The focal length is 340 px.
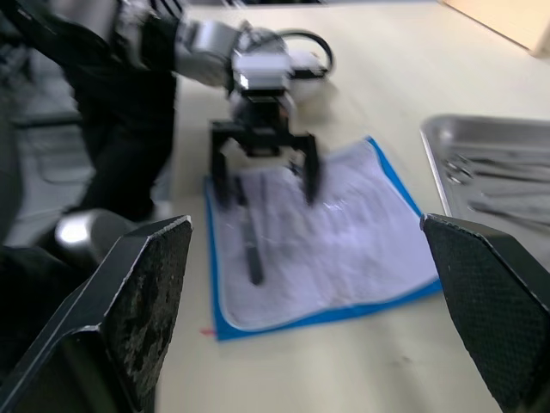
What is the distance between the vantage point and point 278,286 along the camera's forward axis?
25.6 cm

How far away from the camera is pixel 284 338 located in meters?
0.233

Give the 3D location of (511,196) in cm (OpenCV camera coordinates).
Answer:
(24.1, -0.8, 34.1)

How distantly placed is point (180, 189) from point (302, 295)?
0.161 m

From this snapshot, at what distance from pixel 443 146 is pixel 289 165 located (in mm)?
184

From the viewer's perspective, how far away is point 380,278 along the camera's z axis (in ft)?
0.823

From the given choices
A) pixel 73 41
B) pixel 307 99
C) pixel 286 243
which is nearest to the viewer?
pixel 286 243

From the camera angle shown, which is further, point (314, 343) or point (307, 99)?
point (307, 99)

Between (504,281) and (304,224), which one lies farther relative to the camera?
(304,224)

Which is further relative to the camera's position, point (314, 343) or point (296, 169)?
point (296, 169)

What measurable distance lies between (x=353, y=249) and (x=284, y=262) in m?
0.056

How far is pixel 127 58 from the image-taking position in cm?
36.5

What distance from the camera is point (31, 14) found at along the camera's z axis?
30.6 centimetres

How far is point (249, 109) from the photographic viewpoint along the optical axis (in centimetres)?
31.0

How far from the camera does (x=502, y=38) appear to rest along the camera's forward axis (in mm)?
637

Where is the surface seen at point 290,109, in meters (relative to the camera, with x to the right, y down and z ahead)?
(0.013, -0.088, 0.315)

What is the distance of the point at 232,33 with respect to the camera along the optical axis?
353mm

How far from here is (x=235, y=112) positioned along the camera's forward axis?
32.4cm

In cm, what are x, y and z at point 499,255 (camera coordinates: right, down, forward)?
(4.5, 1.0, 6.7)

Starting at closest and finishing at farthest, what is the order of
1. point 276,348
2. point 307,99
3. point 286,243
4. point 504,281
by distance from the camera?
point 504,281 < point 276,348 < point 286,243 < point 307,99

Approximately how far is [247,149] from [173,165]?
83 mm

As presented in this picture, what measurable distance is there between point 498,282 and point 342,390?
0.591ft

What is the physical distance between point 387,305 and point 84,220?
371 millimetres
